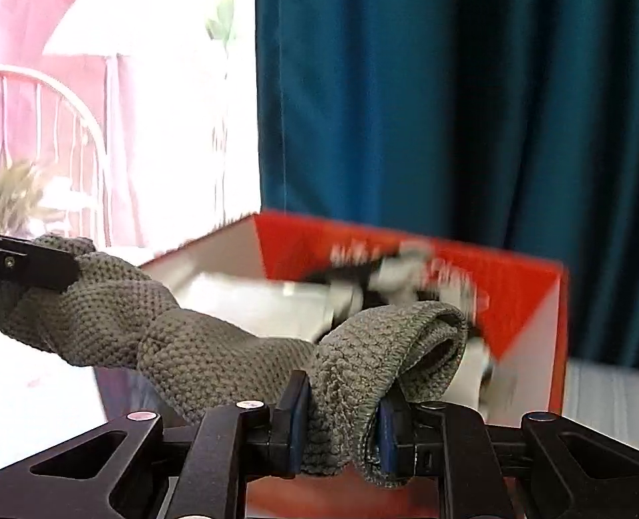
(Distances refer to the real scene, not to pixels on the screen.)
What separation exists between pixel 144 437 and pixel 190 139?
2.897 ft

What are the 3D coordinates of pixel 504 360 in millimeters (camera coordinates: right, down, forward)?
(162, 89, 409)

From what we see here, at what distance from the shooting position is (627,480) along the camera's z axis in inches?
2.30

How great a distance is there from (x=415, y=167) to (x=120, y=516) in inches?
19.81

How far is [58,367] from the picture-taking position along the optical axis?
0.449 metres

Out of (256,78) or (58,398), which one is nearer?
(58,398)

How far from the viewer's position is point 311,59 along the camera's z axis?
1.761ft

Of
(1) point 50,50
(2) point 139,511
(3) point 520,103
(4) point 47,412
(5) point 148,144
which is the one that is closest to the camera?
(2) point 139,511

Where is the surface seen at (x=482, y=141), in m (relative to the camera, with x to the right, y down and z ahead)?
(0.179, -0.131, 0.515)

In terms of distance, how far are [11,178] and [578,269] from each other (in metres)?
0.735

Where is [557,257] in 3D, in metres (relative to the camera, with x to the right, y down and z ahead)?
(0.266, -0.003, 0.512)

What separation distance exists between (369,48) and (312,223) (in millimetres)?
202

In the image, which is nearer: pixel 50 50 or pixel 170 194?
pixel 50 50

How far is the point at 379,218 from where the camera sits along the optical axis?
0.559 metres

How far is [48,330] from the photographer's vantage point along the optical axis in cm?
19.1

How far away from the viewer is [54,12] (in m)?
0.569

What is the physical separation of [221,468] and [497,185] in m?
0.510

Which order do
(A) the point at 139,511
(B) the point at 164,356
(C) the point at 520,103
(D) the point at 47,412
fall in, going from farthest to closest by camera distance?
(C) the point at 520,103 > (D) the point at 47,412 > (B) the point at 164,356 > (A) the point at 139,511

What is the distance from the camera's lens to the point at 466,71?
0.498m

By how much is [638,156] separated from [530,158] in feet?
0.407

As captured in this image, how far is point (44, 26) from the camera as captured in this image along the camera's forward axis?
1.847 feet

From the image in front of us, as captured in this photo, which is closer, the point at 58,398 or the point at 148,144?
the point at 58,398

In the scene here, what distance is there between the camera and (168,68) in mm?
795
